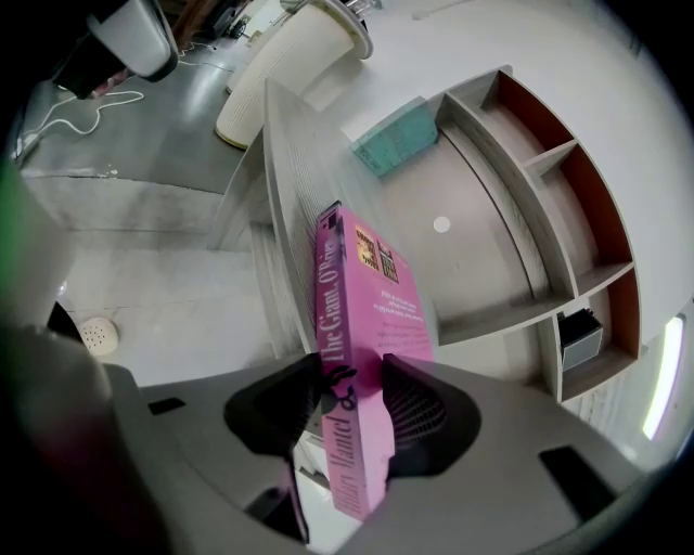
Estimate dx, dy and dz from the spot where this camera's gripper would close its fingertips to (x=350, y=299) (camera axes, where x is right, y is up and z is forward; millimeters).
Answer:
(7, 37, 4)

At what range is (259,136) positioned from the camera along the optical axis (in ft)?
0.929

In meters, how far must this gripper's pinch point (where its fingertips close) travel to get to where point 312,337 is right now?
0.025

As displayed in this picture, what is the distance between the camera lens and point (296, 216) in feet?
0.461

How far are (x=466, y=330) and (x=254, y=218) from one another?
2.583 ft

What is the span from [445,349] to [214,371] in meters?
0.758

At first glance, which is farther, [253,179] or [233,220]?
[233,220]

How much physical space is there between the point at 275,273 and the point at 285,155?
1.677ft

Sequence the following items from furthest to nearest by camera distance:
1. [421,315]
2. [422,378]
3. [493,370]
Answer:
[493,370] > [421,315] > [422,378]

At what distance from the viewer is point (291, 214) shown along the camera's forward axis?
0.136m

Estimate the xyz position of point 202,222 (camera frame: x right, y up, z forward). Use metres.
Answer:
(-0.604, 0.218, 0.517)

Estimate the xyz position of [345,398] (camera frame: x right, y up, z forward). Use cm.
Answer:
(-0.3, -7.2, 8.4)

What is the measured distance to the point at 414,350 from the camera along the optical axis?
0.153 meters

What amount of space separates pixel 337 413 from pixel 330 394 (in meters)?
0.013

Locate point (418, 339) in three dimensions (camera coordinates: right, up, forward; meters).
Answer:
(0.073, -0.070, 0.167)

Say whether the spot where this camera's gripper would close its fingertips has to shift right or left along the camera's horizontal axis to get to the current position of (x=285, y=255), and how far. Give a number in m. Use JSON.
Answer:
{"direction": "left", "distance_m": 0.044}

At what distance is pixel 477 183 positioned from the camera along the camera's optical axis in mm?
374

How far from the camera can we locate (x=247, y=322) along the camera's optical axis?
63.3 cm

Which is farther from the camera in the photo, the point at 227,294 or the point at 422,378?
the point at 227,294

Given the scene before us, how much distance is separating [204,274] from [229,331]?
10.04 inches

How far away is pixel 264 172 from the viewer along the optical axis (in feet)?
1.292

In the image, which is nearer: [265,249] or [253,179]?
[253,179]

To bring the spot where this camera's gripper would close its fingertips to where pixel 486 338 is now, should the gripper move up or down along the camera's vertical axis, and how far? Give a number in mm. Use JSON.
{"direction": "down", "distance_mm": 84}

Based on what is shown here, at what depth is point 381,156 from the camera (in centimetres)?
44.9

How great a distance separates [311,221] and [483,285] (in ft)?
1.570

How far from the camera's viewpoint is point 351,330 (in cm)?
10.0

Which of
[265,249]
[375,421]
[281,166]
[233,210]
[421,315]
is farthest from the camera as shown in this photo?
[265,249]
